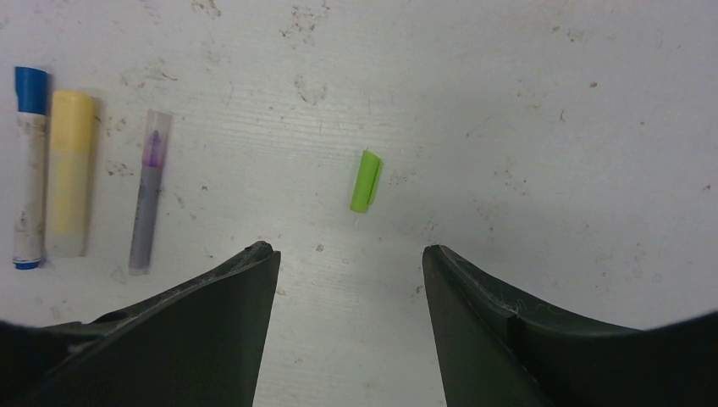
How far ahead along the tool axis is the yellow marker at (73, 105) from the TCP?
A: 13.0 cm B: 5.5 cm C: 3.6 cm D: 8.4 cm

A: 13.0 cm

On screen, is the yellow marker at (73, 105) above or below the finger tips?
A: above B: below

A: above

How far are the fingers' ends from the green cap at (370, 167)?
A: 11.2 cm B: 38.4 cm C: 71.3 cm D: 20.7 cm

A: 11.2 cm

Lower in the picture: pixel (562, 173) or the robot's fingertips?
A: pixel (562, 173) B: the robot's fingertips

B: the robot's fingertips

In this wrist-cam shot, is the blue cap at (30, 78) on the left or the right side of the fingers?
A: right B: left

B: left

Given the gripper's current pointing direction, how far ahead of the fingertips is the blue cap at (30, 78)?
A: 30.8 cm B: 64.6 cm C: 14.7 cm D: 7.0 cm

C: 14.7 cm

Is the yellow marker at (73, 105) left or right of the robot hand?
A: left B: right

A: left

